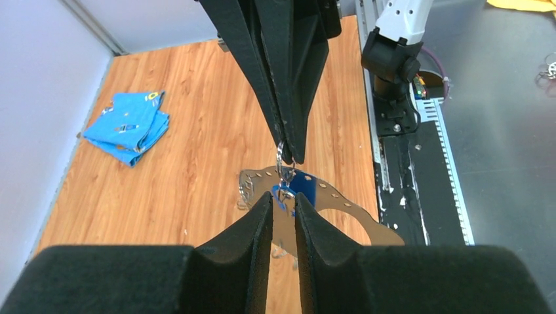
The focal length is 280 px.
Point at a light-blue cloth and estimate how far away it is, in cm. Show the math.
Pixel: (130, 125)
Edges: (107, 153), (156, 92)
Apparent size = √((156 - 107)² + (153 - 92)²) = 78 px
True size ≈ 18.7 cm
Distance = focal length · true size / apparent size = 280 · 18.7 / 78 = 67.1 cm
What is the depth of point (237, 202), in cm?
53.7
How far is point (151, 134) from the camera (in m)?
0.66
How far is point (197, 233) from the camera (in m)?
0.53
